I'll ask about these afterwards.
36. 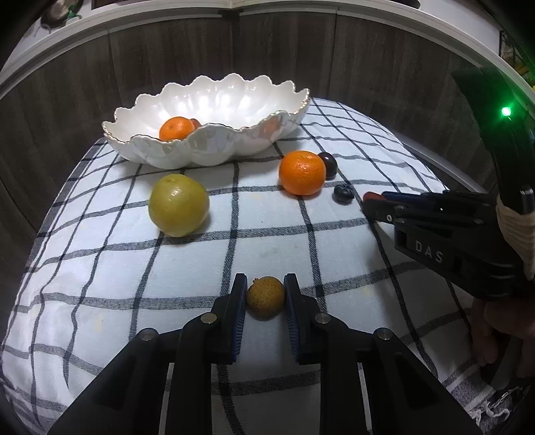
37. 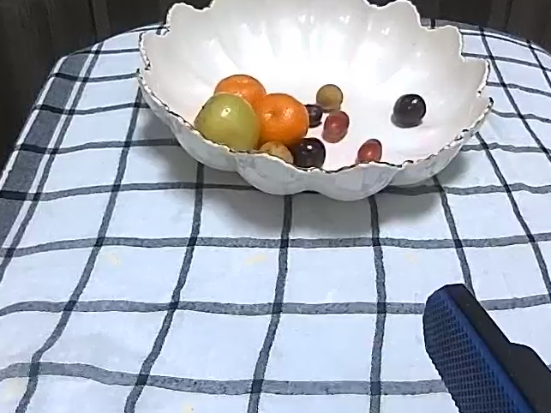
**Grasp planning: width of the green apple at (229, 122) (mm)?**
about 45 mm

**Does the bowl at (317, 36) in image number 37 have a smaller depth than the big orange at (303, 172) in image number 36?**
no

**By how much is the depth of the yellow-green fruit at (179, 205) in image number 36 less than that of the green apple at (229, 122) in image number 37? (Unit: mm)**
223 mm

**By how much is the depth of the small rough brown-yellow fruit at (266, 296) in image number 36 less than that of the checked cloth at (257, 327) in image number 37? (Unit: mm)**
179 mm

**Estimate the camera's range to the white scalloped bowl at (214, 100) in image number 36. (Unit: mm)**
about 317 mm

